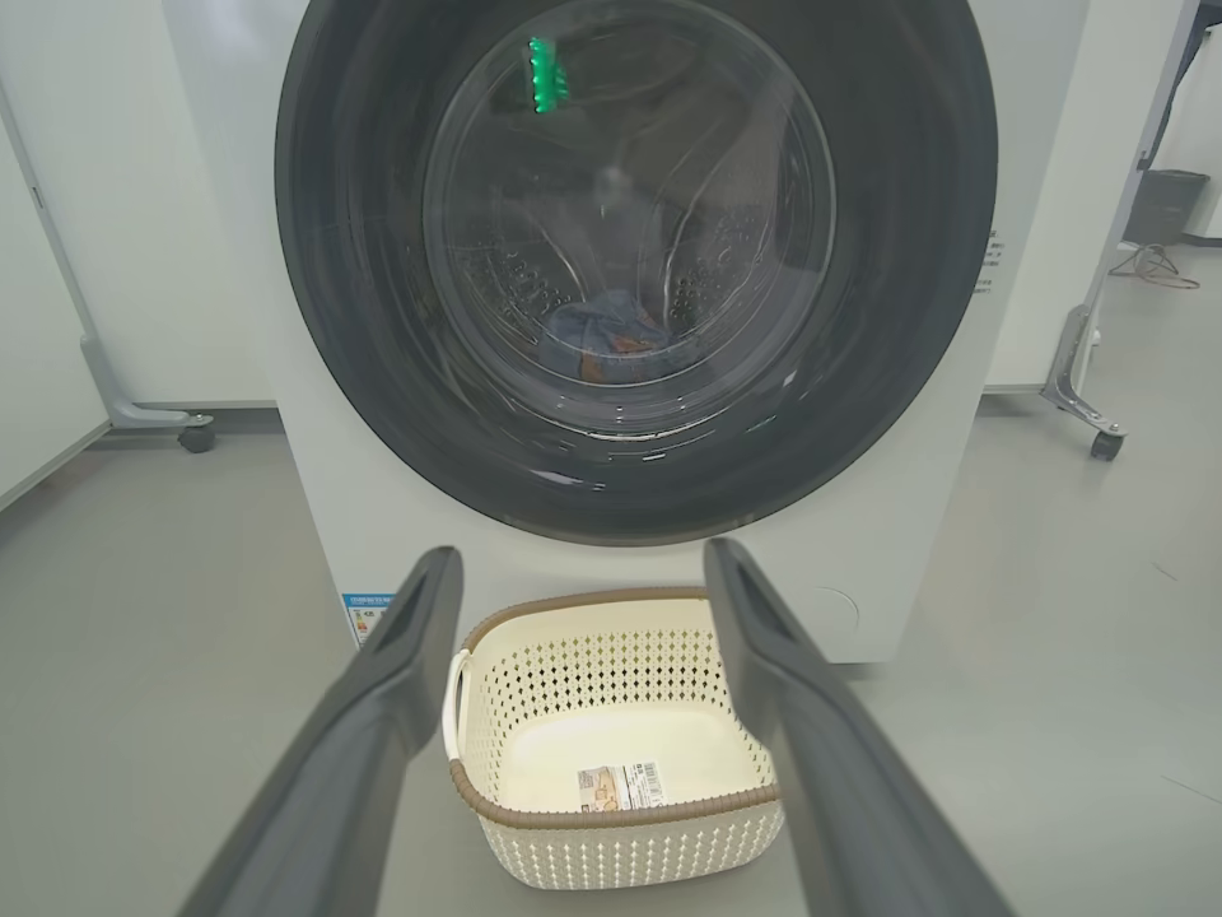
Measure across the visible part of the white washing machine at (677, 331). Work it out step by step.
Physical size ~ 55.6 cm
Opposite edges: (259, 331), (997, 331)
Size in pixels = 997 - 259 = 738 px
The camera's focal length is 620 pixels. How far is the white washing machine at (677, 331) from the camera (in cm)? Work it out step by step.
Depth = focal length * physical size / size in pixels = 620 * 55.6 / 738 = 46.7 cm
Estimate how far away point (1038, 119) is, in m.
0.409
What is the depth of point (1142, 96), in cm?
89.4
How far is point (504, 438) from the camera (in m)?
0.498
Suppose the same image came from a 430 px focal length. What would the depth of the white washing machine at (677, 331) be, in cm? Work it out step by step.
Depth = focal length * physical size / size in pixels = 430 * 55.6 / 738 = 32.4 cm
